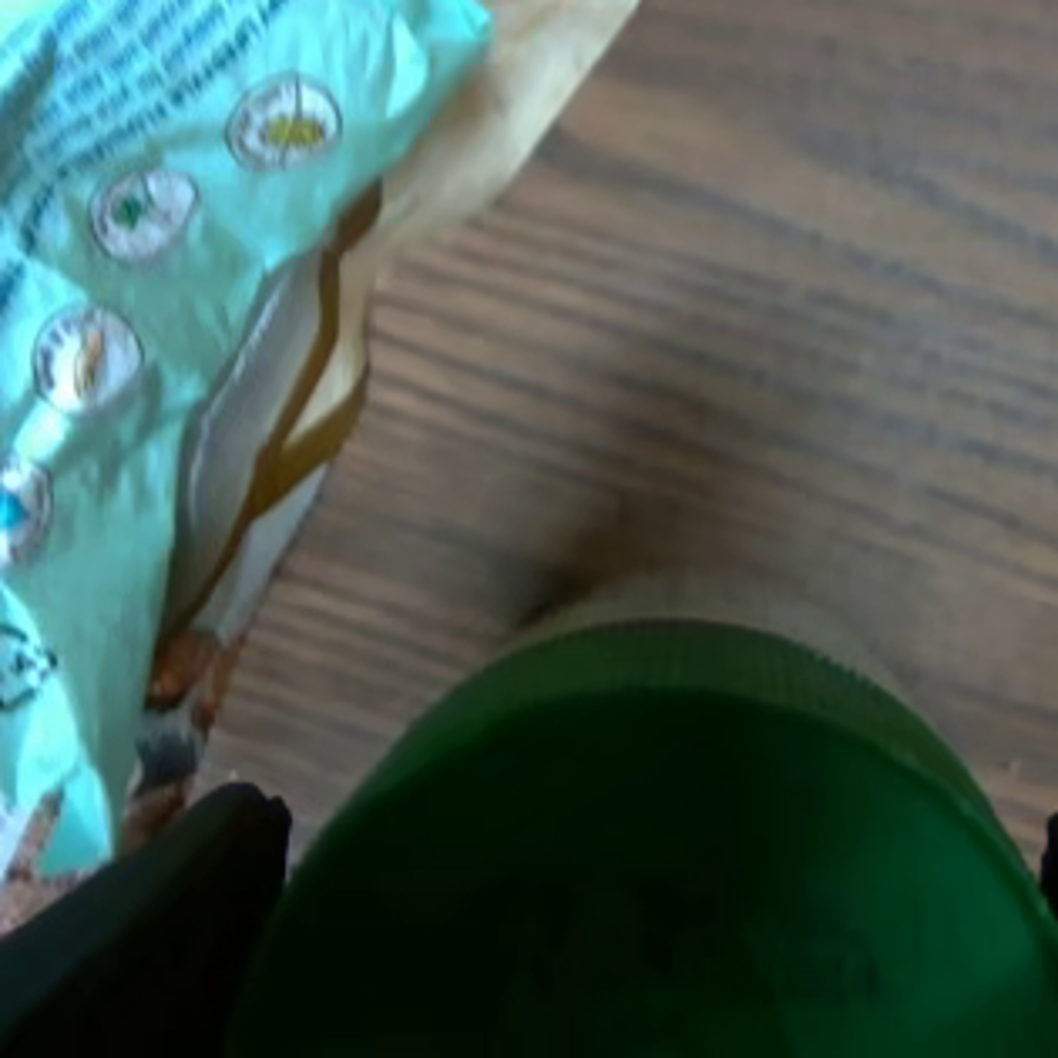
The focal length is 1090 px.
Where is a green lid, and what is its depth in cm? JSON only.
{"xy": [666, 858], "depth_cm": 7.4}
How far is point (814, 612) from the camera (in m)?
0.163
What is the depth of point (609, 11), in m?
0.160
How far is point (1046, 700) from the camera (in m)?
0.162
